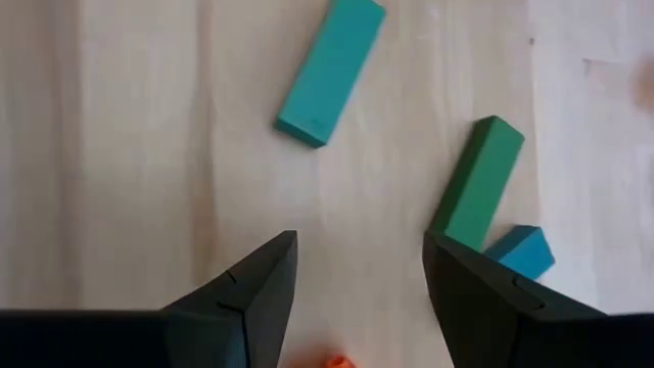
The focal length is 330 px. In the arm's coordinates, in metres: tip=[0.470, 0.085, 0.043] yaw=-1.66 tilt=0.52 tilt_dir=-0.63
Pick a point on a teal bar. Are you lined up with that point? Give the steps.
Teal bar: pixel (329, 71)
Spot straight below the gripper: (323, 234)
Gap right in the picture ≈ -0.002 m
Gap up in the picture ≈ 0.071 m
Picture right, in the arm's axes = (cos(yaw), sin(yaw)) = (cos(-1.66), sin(-1.66)) = (-0.089, -0.996)
Picture up, in the arm's axes = (-sin(yaw), cos(yaw)) = (0.996, -0.089)
Move = gap right × picture right + gap up × picture up = -0.002 × (-0.089, -0.996) + 0.071 × (0.996, -0.089) = (0.071, -0.004) m
Goal = tip + move = (0.470, 0.085) + (0.071, -0.004) = (0.541, 0.081) m
Length of the move = √(0.071² + (-0.004)²) = 0.071 m
Lined up (within 0.02 m)? 0.071 ≥ 0.02, so no
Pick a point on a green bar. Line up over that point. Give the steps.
Green bar: pixel (477, 183)
Spot straight below the gripper: (323, 234)
Gap right in the picture ≈ 0.079 m
Gap up in the picture ≈ 0.025 m
Picture right, in the arm's axes = (cos(yaw), sin(yaw)) = (cos(-1.66), sin(-1.66)) = (-0.089, -0.996)
Picture up, in the arm's axes = (-sin(yaw), cos(yaw)) = (0.996, -0.089)
Move = gap right × picture right + gap up × picture up = 0.079 × (-0.089, -0.996) + 0.025 × (0.996, -0.089) = (0.018, -0.081) m
Goal = tip + move = (0.470, 0.085) + (0.018, -0.081) = (0.488, 0.004) m
Length of the move = √(0.018² + (-0.081)²) = 0.083 m
Lined up to begin with (within 0.02 m)? 0.083 ≥ 0.02, so no
